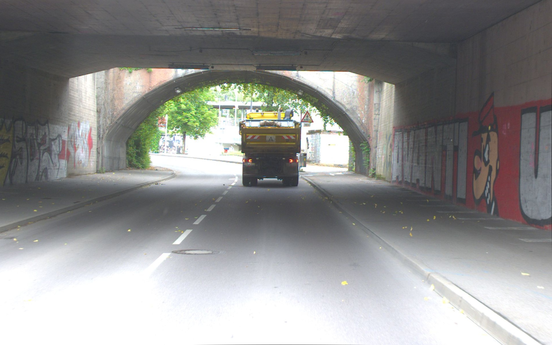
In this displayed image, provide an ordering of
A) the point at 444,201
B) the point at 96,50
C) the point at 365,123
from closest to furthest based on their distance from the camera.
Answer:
the point at 444,201
the point at 96,50
the point at 365,123

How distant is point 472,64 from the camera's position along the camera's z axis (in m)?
27.8

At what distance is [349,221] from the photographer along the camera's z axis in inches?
913

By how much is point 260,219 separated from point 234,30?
5.73m

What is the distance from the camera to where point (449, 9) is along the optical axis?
21.3 meters

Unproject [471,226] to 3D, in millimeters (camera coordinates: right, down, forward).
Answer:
(4113, 1186, 20485)

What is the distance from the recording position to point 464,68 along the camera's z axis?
29.0 m

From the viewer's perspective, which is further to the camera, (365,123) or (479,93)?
(365,123)

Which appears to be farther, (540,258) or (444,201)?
(444,201)

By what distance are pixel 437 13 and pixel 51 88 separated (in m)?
19.2

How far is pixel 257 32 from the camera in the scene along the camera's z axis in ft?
87.4

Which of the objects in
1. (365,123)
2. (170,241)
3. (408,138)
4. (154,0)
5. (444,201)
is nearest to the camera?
(170,241)

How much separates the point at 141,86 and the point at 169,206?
2503 centimetres

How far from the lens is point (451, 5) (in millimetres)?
20769

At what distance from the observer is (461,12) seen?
71.4ft

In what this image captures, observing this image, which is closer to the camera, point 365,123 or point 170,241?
point 170,241

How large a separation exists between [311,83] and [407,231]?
109 feet

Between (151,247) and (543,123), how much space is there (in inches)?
345

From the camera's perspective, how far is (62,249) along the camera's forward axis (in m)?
15.8

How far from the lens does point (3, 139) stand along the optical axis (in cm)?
3091

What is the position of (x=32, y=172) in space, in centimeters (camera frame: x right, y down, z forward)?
(-851, 14, 3462)

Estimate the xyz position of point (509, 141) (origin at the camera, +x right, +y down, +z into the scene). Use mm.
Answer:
(5506, -634, 23059)

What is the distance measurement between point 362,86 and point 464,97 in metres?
22.7
